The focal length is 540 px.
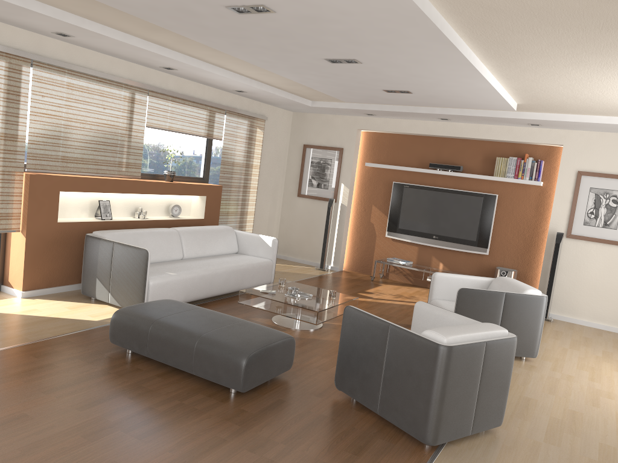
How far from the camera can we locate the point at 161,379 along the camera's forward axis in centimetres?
371

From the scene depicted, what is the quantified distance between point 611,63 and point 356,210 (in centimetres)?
522

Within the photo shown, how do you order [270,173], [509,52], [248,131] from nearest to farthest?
[509,52]
[248,131]
[270,173]

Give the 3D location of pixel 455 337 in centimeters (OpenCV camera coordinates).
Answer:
(87, 63, 317)

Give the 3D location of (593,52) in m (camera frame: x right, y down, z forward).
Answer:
(1.94, -1.22, 3.65)

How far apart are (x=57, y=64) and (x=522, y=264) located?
6.34 m

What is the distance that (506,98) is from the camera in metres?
5.45

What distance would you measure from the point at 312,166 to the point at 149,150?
9.78 feet

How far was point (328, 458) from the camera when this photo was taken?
116 inches

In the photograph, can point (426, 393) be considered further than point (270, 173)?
No

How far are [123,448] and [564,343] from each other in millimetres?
4996

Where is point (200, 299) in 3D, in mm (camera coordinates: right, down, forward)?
(-1157, 721, 5683)

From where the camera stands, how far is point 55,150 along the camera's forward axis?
5329 millimetres

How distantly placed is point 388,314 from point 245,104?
3.77 m

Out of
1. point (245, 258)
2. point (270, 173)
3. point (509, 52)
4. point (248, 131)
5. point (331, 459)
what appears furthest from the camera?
point (270, 173)

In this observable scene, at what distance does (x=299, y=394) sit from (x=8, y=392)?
184cm

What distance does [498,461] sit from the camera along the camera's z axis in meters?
3.15

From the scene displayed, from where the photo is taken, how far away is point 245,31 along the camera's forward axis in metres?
3.95

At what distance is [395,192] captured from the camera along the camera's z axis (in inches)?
330

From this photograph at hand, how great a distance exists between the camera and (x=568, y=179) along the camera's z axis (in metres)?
7.05

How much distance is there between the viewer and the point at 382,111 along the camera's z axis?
7489mm

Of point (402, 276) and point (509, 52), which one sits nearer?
point (509, 52)
